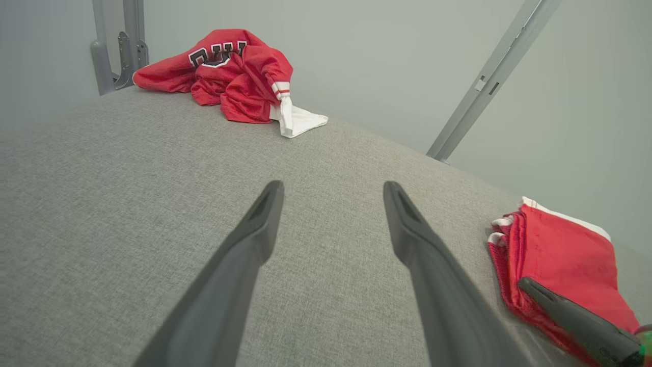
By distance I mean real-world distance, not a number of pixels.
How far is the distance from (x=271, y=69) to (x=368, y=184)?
184 mm

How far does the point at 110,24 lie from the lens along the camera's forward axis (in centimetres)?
67.5

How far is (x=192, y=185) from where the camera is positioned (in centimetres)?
22.7

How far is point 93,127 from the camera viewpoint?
251 mm

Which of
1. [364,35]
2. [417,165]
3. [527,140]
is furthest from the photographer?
[527,140]

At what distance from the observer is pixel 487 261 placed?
267mm

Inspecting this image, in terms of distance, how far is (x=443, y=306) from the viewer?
0.061 metres

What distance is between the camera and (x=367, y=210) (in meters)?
0.269

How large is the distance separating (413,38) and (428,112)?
8.05 inches

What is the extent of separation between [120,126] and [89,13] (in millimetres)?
598

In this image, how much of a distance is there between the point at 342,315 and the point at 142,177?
207 mm

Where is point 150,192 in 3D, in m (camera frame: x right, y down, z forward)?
(-0.151, 0.015, 0.209)

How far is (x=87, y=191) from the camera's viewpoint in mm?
193

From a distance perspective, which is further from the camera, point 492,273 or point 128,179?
point 492,273

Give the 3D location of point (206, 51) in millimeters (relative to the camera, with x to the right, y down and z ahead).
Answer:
(-160, -165, 327)

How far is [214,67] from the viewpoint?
0.328 m

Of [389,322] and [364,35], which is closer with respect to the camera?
[389,322]

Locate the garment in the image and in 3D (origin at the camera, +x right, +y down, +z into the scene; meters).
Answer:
(560, 260), at (0.238, 0.087, 0.242)
